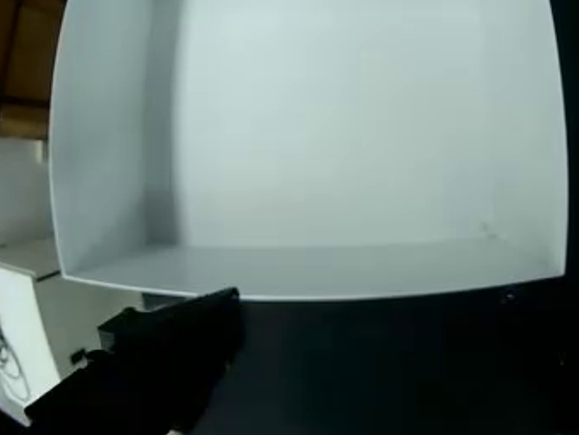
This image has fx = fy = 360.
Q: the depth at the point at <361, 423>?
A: 0.378 m
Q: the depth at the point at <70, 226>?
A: 0.271 m
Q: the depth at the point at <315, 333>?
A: 0.368 m
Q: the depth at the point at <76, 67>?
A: 0.258 m
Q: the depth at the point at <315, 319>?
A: 0.366 m
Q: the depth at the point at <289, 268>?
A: 0.282 m
